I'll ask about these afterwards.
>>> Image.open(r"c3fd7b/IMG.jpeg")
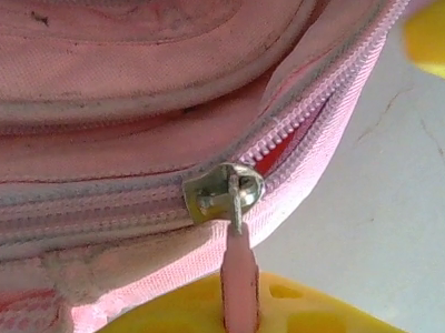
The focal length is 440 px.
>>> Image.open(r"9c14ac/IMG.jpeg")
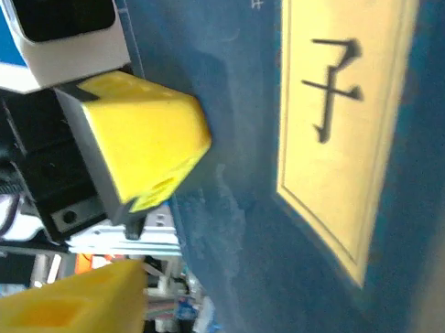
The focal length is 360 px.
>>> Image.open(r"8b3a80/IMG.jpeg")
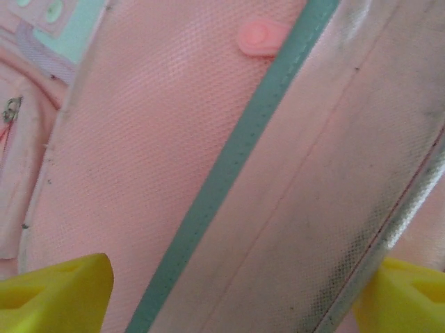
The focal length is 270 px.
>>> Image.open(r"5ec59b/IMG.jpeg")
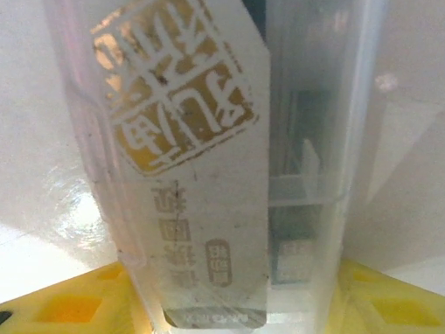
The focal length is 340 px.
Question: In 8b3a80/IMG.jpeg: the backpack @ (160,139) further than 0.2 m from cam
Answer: No

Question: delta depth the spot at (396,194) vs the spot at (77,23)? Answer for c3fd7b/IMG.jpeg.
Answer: Roughly 0.043 m

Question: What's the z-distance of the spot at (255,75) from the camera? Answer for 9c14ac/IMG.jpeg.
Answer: Roughly 0.073 m

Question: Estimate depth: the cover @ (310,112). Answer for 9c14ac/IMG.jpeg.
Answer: Roughly 0.061 m

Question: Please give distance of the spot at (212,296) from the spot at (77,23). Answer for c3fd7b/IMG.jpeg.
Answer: Roughly 0.118 m

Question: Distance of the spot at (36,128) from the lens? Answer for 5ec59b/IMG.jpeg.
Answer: Roughly 0.068 m

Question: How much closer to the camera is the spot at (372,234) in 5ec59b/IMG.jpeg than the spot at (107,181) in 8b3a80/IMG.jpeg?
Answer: 0.044 m

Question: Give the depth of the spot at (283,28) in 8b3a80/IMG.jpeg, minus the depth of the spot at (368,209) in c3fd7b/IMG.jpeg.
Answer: -0.096 m

